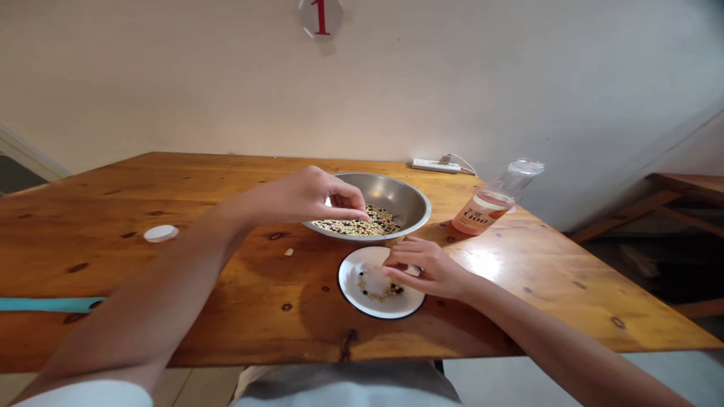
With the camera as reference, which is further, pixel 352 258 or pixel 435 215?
pixel 435 215

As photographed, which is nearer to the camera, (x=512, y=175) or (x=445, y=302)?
(x=445, y=302)

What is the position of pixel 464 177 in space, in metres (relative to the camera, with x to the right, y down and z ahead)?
(0.381, -0.120, 0.613)

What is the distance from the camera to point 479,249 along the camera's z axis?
33.2 cm

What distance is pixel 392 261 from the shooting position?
209mm

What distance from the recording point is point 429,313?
0.752 ft

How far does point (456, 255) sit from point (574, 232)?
147.2 centimetres

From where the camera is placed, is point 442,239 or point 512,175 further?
point 442,239

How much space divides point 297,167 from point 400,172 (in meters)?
0.35

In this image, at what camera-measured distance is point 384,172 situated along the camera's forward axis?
1.993 feet

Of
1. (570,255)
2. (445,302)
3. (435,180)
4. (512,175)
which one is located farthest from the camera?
(435,180)

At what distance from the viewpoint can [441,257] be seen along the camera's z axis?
19.8 centimetres

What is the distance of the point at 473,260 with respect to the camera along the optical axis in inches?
12.17

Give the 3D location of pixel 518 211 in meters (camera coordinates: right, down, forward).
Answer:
(0.421, 0.026, 0.456)

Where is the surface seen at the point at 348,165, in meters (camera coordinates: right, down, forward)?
(-0.024, -0.189, 0.656)

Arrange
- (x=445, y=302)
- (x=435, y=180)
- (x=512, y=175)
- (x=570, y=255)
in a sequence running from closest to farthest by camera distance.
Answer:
(x=445, y=302) < (x=512, y=175) < (x=570, y=255) < (x=435, y=180)

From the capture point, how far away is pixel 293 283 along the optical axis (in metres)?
0.25

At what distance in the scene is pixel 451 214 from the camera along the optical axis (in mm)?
423

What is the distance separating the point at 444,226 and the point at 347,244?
8.75 inches

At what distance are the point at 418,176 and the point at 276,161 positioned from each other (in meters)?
0.49

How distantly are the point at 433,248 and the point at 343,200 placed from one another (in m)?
0.13

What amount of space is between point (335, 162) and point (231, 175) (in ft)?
1.11

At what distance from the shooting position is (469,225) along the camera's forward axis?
351mm
